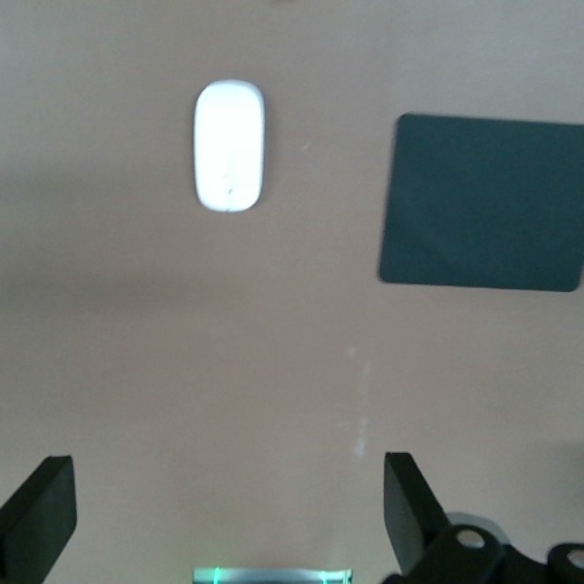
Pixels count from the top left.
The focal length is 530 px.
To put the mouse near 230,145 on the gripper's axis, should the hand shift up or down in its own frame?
Up.
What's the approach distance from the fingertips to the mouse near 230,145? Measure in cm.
Roughly 31.7 cm.
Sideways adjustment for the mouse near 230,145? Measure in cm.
2.1 cm to the left.
